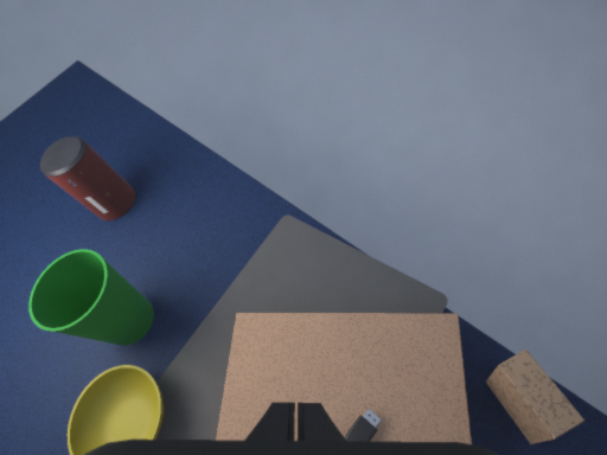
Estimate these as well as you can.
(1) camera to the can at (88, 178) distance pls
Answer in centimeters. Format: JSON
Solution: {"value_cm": 55.1}
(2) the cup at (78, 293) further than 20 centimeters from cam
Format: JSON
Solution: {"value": true}
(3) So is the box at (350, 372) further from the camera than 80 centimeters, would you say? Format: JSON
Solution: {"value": false}
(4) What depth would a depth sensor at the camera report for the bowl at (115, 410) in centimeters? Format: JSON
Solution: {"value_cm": 47.3}
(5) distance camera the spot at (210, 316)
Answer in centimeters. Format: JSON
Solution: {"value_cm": 50.7}
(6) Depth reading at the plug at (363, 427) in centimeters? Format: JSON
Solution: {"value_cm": 37.4}
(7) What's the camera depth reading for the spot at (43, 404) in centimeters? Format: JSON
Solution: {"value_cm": 50.6}
